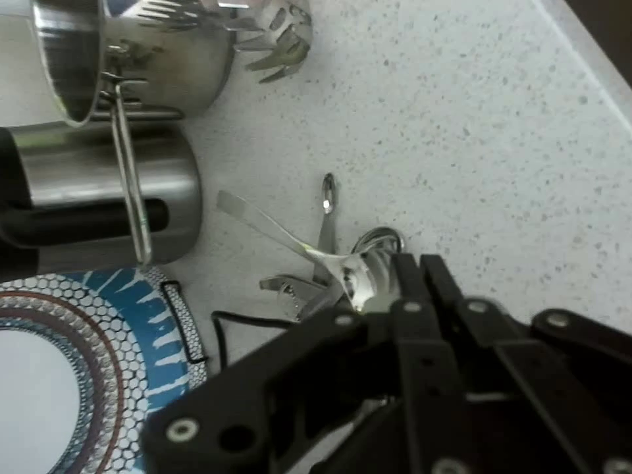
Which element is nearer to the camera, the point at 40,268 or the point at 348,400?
the point at 348,400

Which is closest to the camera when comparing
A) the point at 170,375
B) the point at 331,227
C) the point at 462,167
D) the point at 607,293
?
the point at 607,293

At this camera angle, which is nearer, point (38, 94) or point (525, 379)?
point (525, 379)

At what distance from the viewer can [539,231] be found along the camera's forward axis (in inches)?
8.60

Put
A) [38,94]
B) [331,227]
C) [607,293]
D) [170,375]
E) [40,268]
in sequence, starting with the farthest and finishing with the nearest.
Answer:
[38,94] → [170,375] → [40,268] → [331,227] → [607,293]

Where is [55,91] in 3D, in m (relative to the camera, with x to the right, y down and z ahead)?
(-0.219, -0.122, 0.413)

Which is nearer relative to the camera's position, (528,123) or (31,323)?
(528,123)

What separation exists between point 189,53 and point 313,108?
0.106 meters

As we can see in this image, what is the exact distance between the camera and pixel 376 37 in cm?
27.0

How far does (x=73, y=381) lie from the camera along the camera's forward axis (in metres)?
0.517

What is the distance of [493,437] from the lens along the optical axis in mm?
85

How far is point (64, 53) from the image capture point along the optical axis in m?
0.415

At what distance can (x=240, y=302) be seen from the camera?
0.443 meters

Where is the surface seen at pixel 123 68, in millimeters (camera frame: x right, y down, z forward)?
(-130, -114, 330)

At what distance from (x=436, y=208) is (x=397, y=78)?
0.245 feet

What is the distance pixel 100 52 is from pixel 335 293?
0.213 meters

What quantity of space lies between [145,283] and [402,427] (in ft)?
1.649

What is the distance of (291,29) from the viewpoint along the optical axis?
0.947 feet

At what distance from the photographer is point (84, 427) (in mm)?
509

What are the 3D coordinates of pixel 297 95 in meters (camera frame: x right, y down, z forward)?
(-0.012, -0.097, 0.331)

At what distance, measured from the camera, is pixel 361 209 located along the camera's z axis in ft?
0.993

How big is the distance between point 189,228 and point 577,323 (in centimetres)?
39.8

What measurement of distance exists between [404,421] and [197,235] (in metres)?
0.421
